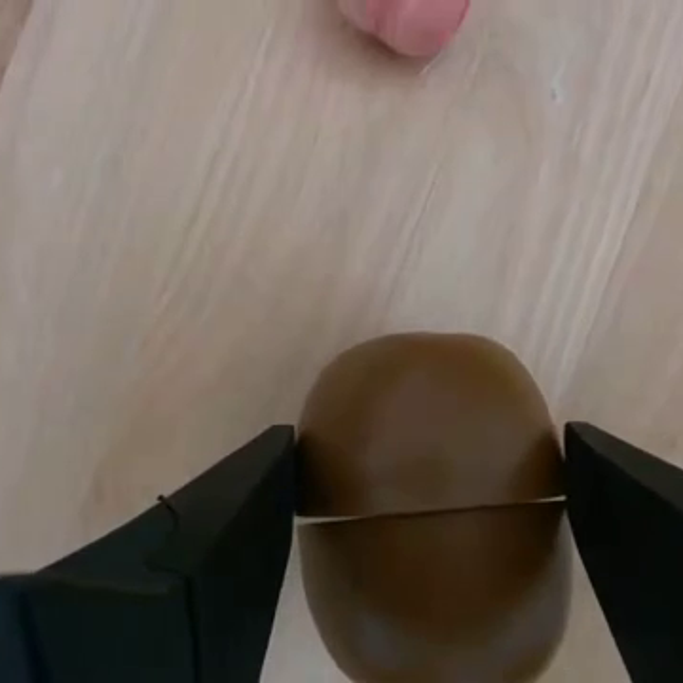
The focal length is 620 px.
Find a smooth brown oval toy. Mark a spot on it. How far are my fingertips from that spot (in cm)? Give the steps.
Where the fingertips would meet: at (425, 450), depth ≈ 10.9 cm
Smooth brown oval toy: at (425, 496), depth ≈ 8.6 cm
Forward = object depth − fingertip depth = 8.6 − 10.9 = -2.3 cm
Right of the fingertips ≈ -0.2 cm
Down from the fingertips ≈ 0.2 cm
Distance = √(forward² + right² + down²) = √((-2.3)² + (-0.2)² + 0.2²) = 2.3 cm
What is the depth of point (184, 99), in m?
0.10
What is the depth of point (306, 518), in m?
0.10
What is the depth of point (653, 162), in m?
0.11
